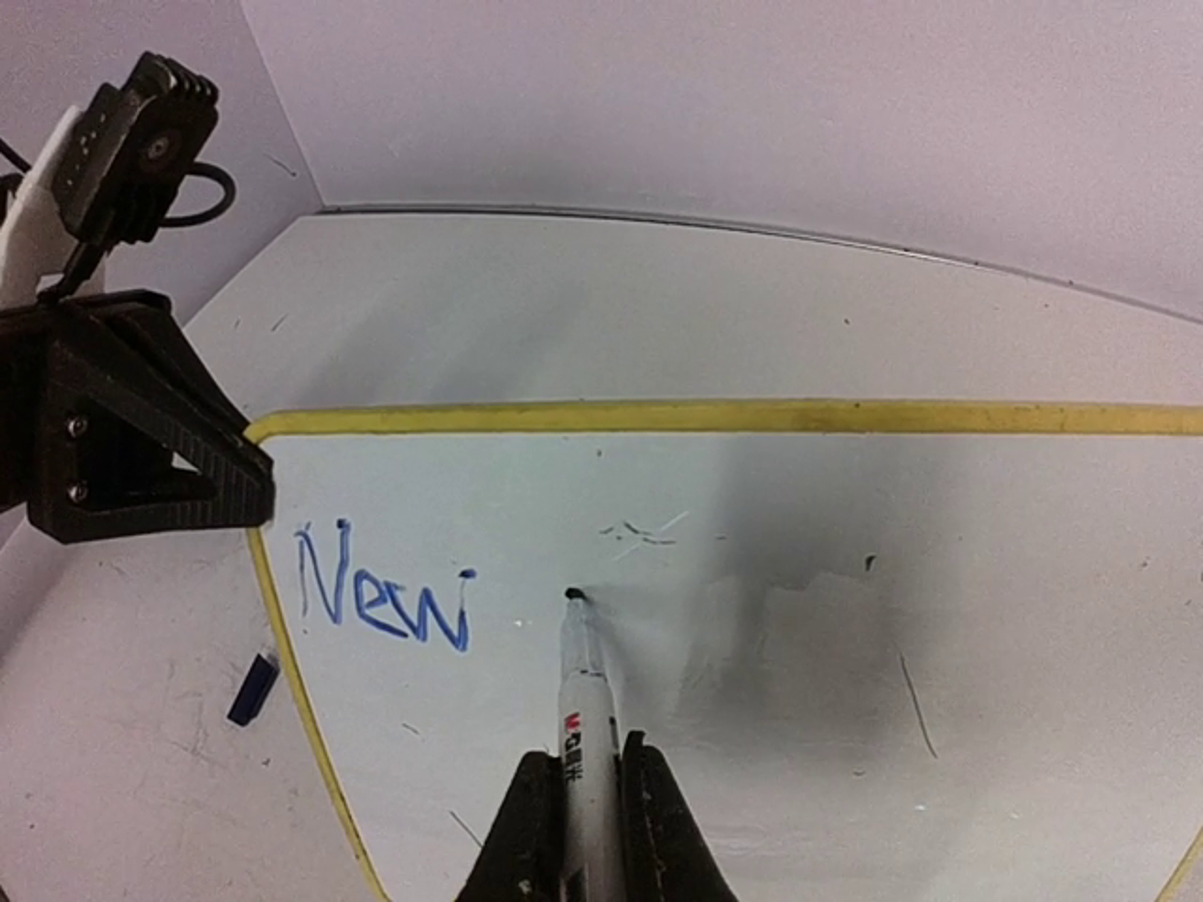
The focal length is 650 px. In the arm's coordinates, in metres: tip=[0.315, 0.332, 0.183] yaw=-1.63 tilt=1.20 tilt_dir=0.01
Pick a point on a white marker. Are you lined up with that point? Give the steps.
White marker: pixel (587, 699)
Where the gripper would land if it went straight down: (674, 876)
Gap right in the image ≈ -0.002 m
Gap up in the image ≈ 0.016 m
Image right, in the arm's axes = (cos(yaw), sin(yaw)) = (cos(-1.63), sin(-1.63)) = (-0.059, -0.998)
Image up, in the arm's axes = (-sin(yaw), cos(yaw)) = (0.998, -0.059)
Move = gap right × image right + gap up × image up = -0.002 × (-0.059, -0.998) + 0.016 × (0.998, -0.059) = (0.016, 0.001) m
Target = tip + move = (0.315, 0.332) + (0.016, 0.001) = (0.331, 0.333) m
Length of the move = √(0.016² + 0.001²) = 0.016 m
Lined up (within 0.02 m)? 0.016 < 0.02, so yes
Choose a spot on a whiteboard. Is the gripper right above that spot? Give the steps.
Whiteboard: pixel (908, 656)
Where the gripper would land if it went straight down: (674, 876)
Gap right in the image ≈ 0.064 m
Gap up in the image ≈ 0.028 m
Image right, in the arm's axes = (cos(yaw), sin(yaw)) = (cos(-1.63), sin(-1.63)) = (-0.059, -0.998)
Image up, in the arm's axes = (-sin(yaw), cos(yaw)) = (0.998, -0.059)
Move = gap right × image right + gap up × image up = 0.064 × (-0.059, -0.998) + 0.028 × (0.998, -0.059) = (0.024, -0.066) m
Target = tip + move = (0.315, 0.332) + (0.024, -0.066) = (0.339, 0.266) m
Length of the move = √(0.024² + (-0.066)²) = 0.070 m
Lined up (within 0.02 m)? 0.070 ≥ 0.02, so no
